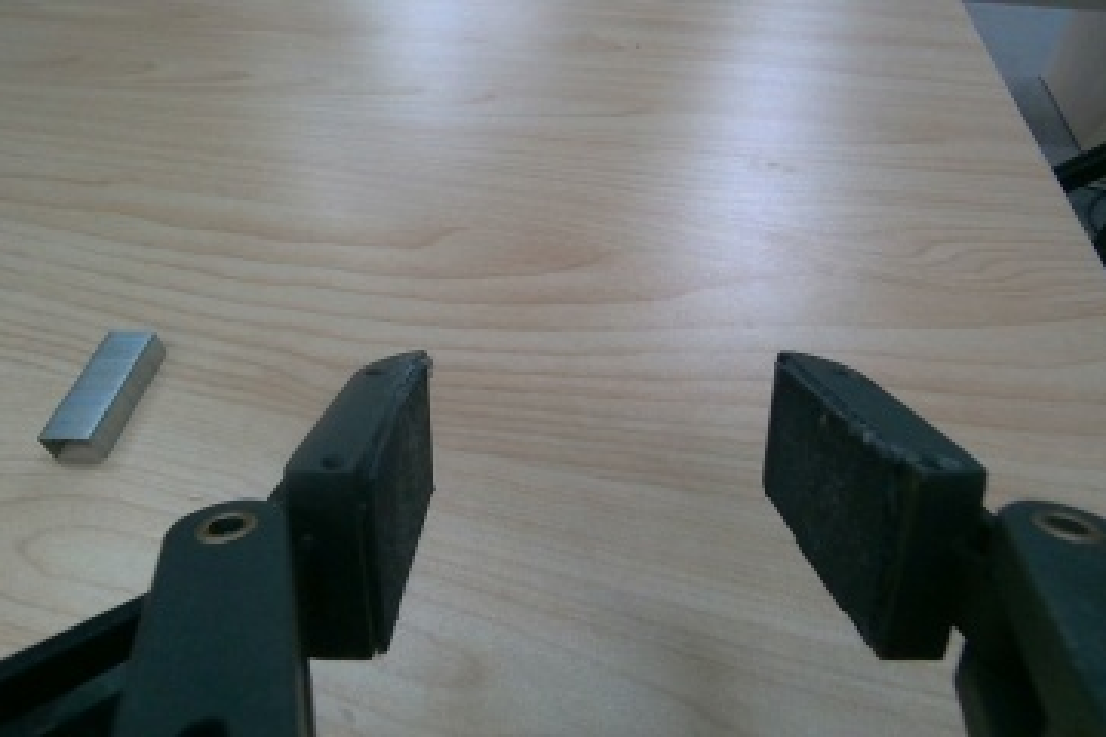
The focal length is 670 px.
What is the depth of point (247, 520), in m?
0.068
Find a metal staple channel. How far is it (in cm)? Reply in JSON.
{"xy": [81, 431], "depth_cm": 15.5}
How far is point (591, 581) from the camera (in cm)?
13.7
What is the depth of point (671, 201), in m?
0.232
